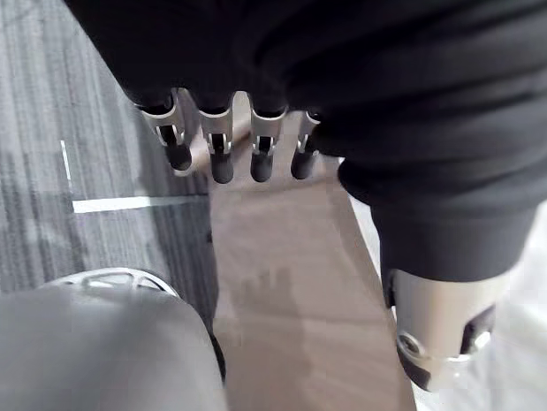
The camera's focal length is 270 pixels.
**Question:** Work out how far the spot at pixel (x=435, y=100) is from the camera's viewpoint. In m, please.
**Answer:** The depth is 0.049 meters.

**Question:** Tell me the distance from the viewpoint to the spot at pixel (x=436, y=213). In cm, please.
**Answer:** Close to 6.0 centimeters.

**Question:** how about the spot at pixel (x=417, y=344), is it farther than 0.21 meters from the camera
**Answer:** Nope

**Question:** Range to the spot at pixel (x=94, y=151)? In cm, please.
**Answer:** Roughly 58.1 centimeters.

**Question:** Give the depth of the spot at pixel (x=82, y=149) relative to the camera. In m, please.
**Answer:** The depth is 0.571 meters.

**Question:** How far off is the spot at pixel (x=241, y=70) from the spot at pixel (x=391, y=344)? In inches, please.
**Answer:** approx 11.4 inches

